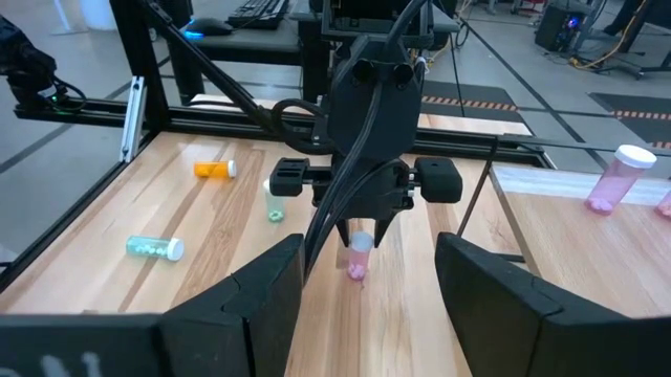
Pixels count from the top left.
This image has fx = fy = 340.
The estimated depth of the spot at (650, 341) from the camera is 40 millimeters.
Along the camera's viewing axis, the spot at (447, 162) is 346 millimeters out.
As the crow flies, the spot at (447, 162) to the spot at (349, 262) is 160 millimeters.
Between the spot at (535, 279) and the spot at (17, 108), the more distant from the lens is the spot at (17, 108).
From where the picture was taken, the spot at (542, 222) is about 299 millimeters away.
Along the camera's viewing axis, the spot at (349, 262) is 402 millimeters out.
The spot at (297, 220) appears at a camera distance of 490 millimeters.
